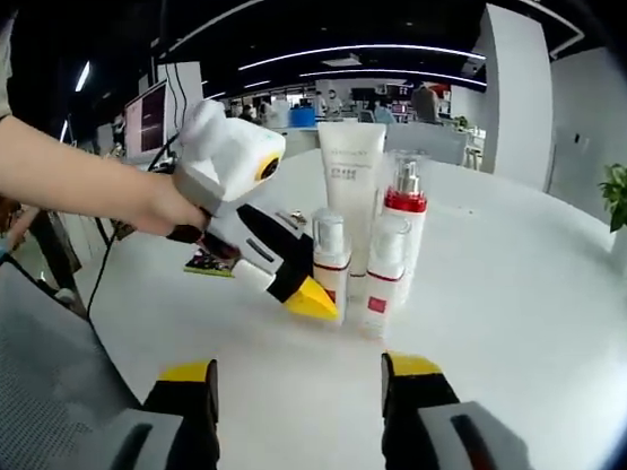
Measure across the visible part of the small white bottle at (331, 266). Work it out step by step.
True span ≈ 2.8 cm
Opposite edges: (313, 266), (348, 266)
Span in the image = 348 - 313 = 35 px
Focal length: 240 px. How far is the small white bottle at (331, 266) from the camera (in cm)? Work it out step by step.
Distance = focal length · true span / span in the image = 240 · 2.8 / 35 = 19.2 cm
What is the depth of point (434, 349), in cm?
19.2
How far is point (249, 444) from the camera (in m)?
0.14
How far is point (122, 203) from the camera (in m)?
0.16
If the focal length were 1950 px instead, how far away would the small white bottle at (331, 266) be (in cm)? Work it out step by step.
Distance = focal length · true span / span in the image = 1950 · 2.8 / 35 = 156.0 cm
